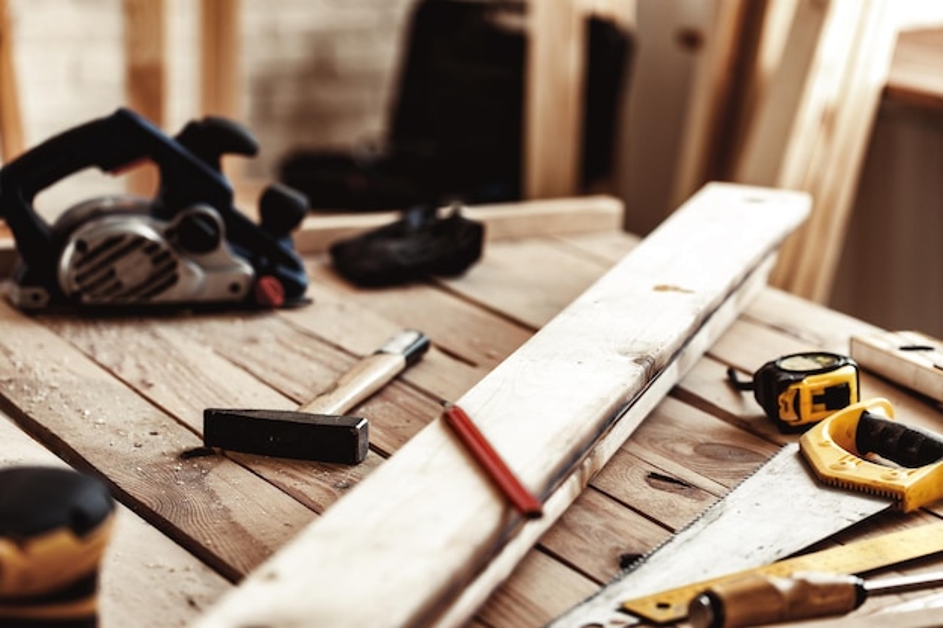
<question>Actual length of the second tape measure at 803,387, please. Use metres. A rough figure will do.</question>
<answer>Roughly 0.1 metres at its longest.</answer>
<question>Tell me the distance between the camera and the hammer handle at 369,374. Use metres. A rough figure will do.</question>
<answer>That's 1.6 metres.</answer>
<question>Wider than 0.03 metres? I mean the second tape measure at 803,387. Yes or no?</question>
<answer>yes</answer>
<question>In this picture, how far from the camera is the second tape measure at 803,387 in metres? A rough figure will do.</question>
<answer>Depth: 1.6 metres.</answer>
<question>i need the depth for the red pencil
Use metres. A rough figure will do.</question>
<answer>I'd say 1.4 metres.</answer>
<question>Could you work out the distance between the red pencil at 491,463 and the hammer at 318,414 in metres? A rough figure will do.</question>
<answer>The distance is about 0.2 metres.</answer>
